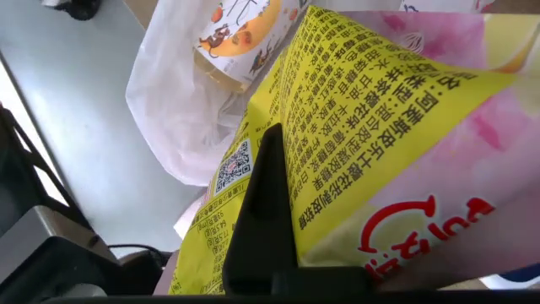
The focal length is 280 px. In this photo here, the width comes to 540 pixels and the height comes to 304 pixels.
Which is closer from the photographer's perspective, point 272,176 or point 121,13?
point 272,176

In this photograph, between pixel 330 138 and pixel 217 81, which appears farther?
pixel 217 81

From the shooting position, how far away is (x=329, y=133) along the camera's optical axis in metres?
0.07

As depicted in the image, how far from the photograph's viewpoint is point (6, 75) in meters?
1.97

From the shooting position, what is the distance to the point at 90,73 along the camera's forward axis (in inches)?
63.12

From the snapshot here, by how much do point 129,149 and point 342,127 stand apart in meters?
1.60

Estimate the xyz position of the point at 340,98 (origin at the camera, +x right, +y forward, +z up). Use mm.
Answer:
(19, 75, 15)

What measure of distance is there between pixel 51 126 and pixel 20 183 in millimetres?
1823

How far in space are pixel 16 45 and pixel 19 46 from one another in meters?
0.05

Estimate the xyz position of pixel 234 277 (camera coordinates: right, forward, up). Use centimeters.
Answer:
(-0.8, 6.5, -3.0)

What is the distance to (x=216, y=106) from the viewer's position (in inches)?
11.55

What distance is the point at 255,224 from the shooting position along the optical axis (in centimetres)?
7.7

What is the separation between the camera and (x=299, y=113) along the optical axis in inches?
3.44

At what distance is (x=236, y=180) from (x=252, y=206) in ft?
0.13

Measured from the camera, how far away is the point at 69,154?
167.4 centimetres

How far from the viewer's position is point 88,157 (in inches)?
62.95

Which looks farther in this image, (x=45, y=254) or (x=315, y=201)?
(x=45, y=254)

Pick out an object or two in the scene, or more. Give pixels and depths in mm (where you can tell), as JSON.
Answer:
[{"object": "snack bag", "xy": [380, 143]}, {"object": "shopping bag", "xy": [173, 110], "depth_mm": 266}]
